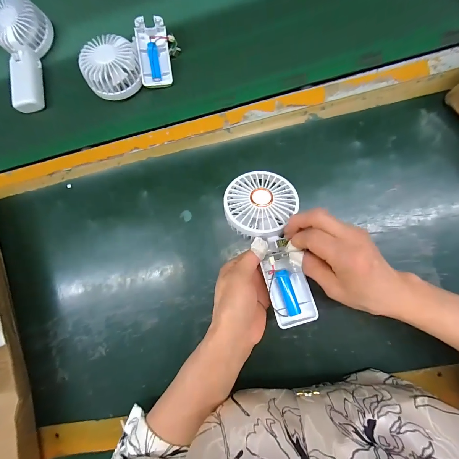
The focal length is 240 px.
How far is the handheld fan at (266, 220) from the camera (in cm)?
27.8
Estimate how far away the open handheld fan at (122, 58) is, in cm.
36.9
